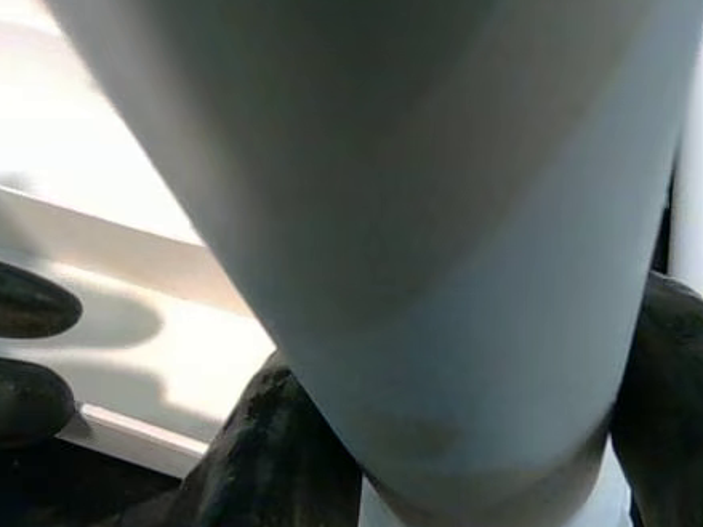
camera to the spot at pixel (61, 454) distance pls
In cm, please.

16.3 centimeters

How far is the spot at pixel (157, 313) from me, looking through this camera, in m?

0.217 meters

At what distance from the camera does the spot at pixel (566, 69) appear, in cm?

4.2 centimeters

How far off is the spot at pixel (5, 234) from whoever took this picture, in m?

0.223 meters

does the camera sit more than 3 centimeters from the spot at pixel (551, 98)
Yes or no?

yes

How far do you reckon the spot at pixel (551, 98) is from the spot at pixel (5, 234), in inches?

8.7 inches

